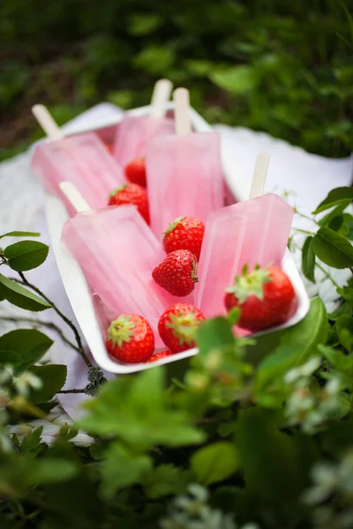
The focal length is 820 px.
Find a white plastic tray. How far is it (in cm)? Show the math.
Location: (82, 287)
Edge pixels: (63, 279), (289, 253)
Size in the image = sqrt((289 - 63)**2 + (279 - 253)**2) = 227 px
Actual size ~ 16.8 cm
Distance from the camera = focal length * actual size / size in the image = 820 * 16.8 / 227 = 60.7 cm
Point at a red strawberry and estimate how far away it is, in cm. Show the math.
Location: (261, 297)
Edge pixels: (227, 309), (292, 286)
Size in the image = sqrt((292 - 227)**2 + (309 - 286)**2) = 69 px
Actual size ~ 4.5 cm
Distance from the camera = focal length * actual size / size in the image = 820 * 4.5 / 69 = 53.5 cm
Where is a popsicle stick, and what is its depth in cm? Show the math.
Location: (182, 111)
Edge pixels: (180, 88), (184, 133)
Size in the image = sqrt((184 - 180)**2 + (133 - 88)**2) = 45 px
Actual size ~ 3.9 cm
Distance from the camera = focal length * actual size / size in the image = 820 * 3.9 / 45 = 71.1 cm
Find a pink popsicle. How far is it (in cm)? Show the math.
Location: (240, 245)
Edge pixels: (195, 303), (280, 197)
Size in the image = sqrt((280 - 195)**2 + (303 - 197)**2) = 136 px
Actual size ~ 9.7 cm
Distance from the camera = focal length * actual size / size in the image = 820 * 9.7 / 136 = 58.5 cm
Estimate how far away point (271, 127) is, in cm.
94.5
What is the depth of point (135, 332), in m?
0.563
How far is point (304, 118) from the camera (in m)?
0.932
